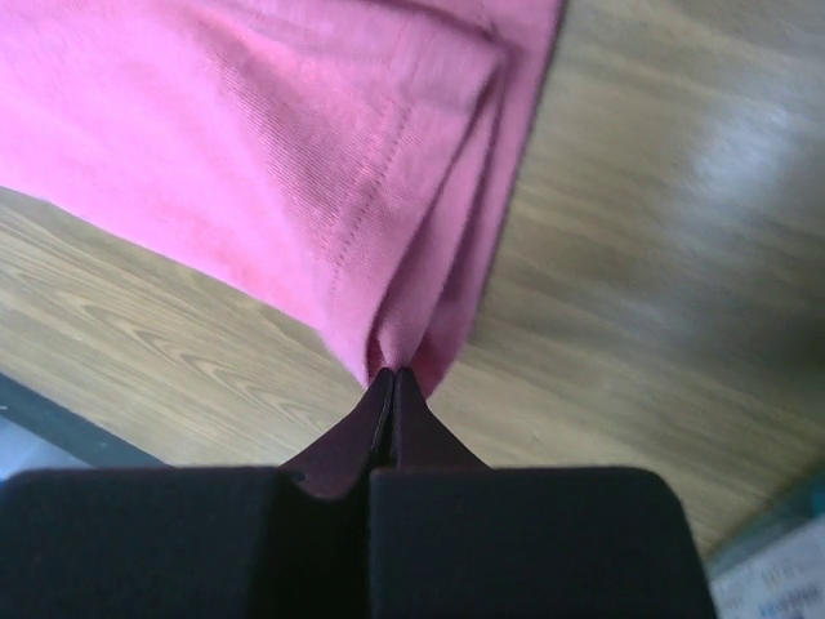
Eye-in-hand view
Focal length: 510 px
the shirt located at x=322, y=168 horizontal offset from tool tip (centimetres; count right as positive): -1.9
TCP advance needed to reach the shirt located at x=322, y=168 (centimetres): 3.6
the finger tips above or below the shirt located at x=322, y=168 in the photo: below
